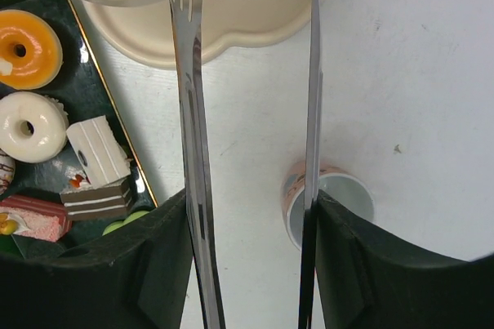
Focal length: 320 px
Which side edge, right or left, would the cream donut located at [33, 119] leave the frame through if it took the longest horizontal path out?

right

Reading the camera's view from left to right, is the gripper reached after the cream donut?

yes

